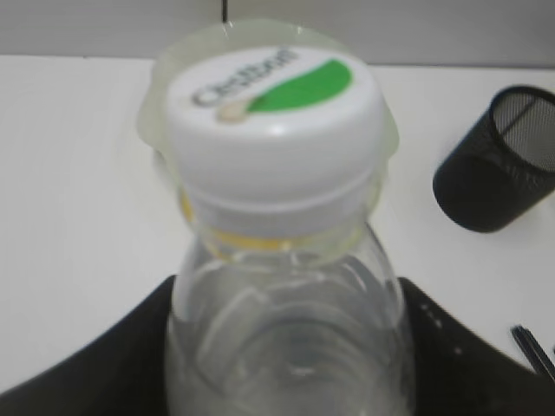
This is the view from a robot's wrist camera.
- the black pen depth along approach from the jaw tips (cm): 16.7
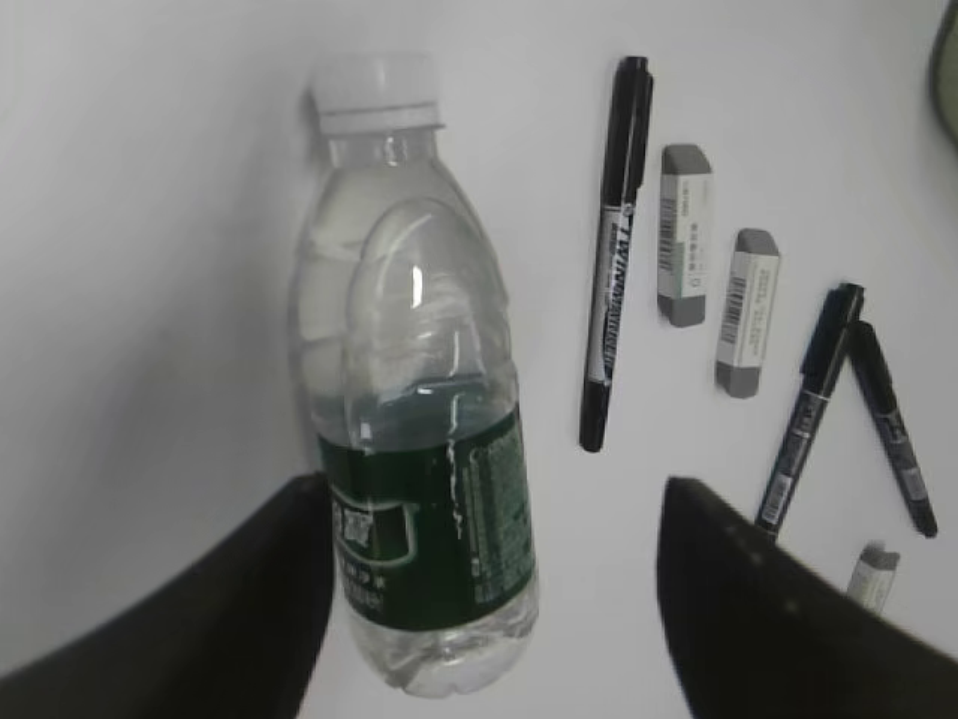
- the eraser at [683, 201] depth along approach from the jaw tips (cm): 15.9
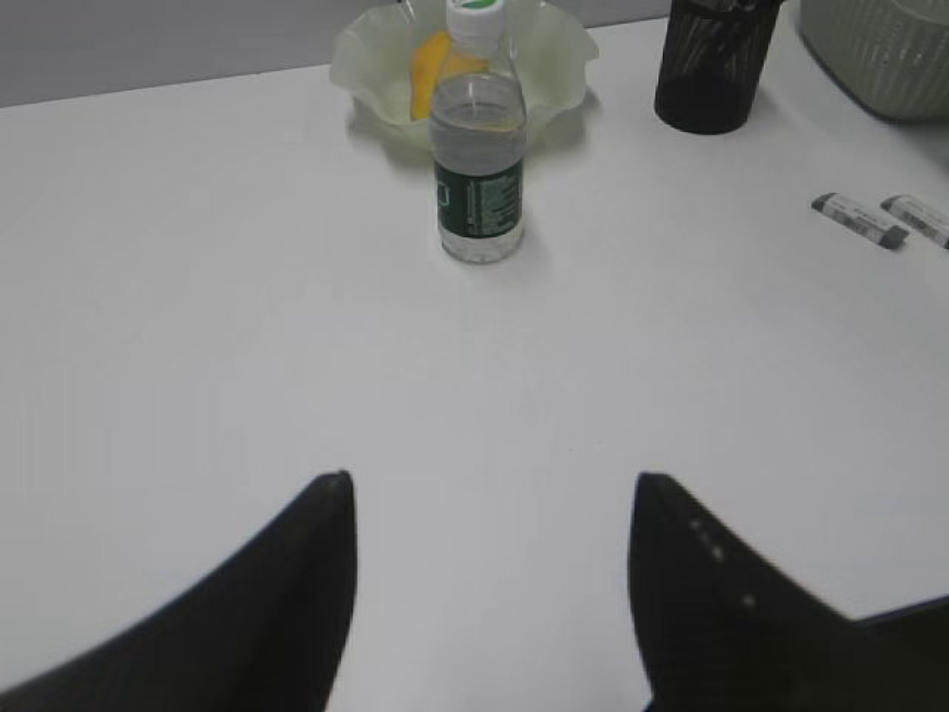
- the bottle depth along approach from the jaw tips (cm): 33.7
